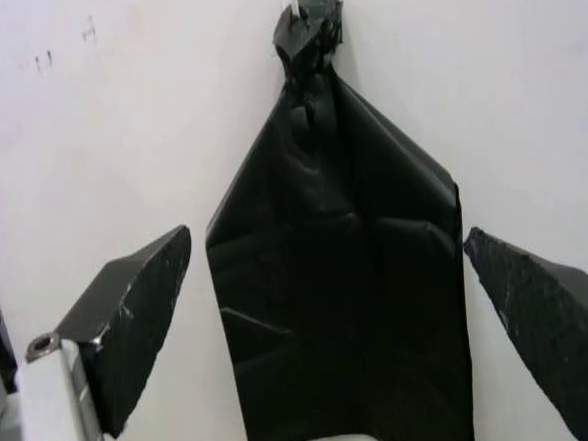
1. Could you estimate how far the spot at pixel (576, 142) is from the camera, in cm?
The spot at pixel (576, 142) sits about 29.9 cm away.
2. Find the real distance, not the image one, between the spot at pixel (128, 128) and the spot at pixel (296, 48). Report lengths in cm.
It's about 29.5 cm.
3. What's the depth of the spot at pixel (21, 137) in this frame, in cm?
I'd estimate 58.1 cm.
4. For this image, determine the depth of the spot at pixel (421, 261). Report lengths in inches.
Approximately 12.4 in.
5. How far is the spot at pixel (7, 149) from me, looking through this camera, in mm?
I'd estimate 602 mm.
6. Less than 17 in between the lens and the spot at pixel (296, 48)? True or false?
True
